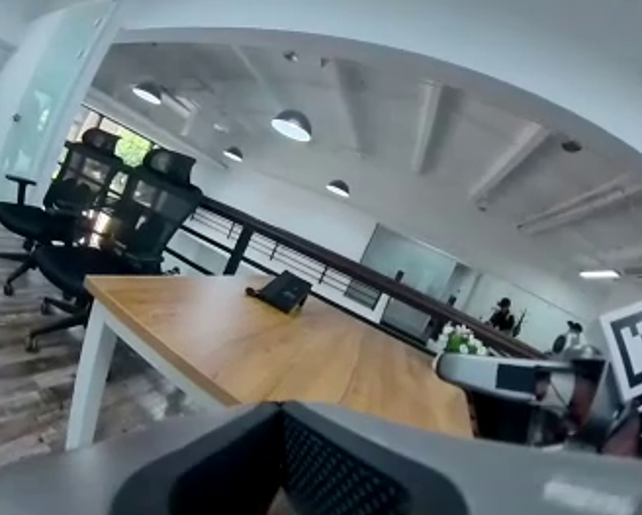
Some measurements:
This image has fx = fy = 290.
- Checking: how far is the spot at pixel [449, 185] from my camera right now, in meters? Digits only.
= 5.784
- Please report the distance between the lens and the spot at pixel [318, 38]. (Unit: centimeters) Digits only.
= 149.4
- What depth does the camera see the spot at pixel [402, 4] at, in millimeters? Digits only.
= 1393
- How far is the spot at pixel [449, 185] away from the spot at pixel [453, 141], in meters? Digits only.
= 1.244
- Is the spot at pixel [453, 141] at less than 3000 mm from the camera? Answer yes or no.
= No
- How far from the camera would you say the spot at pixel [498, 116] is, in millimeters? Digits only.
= 3577
